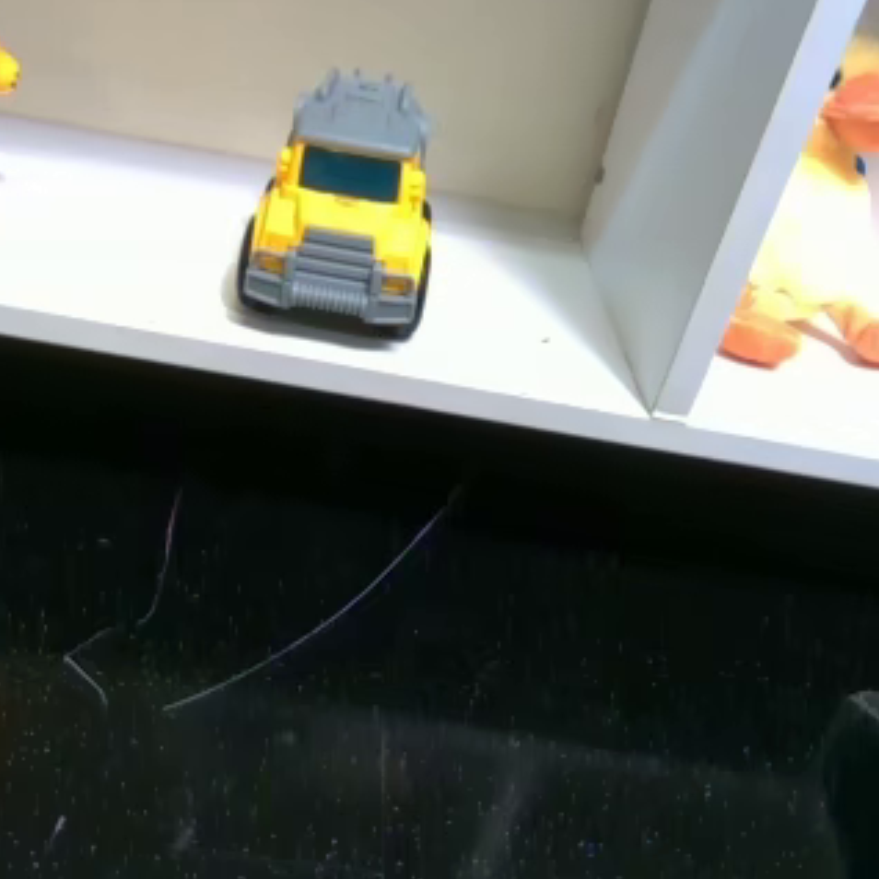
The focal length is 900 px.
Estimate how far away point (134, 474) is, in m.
0.38
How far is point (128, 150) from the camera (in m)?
0.43
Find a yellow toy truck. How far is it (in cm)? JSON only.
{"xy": [338, 241], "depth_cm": 28.2}
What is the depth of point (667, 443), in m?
0.30
